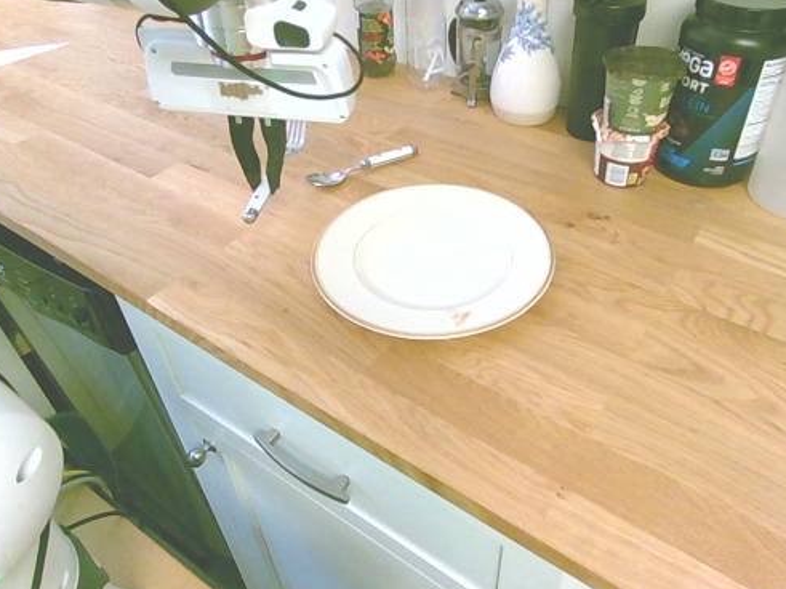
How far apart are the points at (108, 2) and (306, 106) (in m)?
0.189
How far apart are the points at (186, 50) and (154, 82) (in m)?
0.053
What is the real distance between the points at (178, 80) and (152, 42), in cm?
4.0
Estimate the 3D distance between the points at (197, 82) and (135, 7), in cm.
14.4
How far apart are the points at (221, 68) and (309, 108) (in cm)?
8.9
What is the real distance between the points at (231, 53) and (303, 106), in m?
0.079
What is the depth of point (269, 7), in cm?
54.8
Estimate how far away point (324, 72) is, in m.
0.578
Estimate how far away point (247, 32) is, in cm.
54.6
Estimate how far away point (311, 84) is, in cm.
59.4
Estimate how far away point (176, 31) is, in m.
0.592
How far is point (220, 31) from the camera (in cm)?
54.4
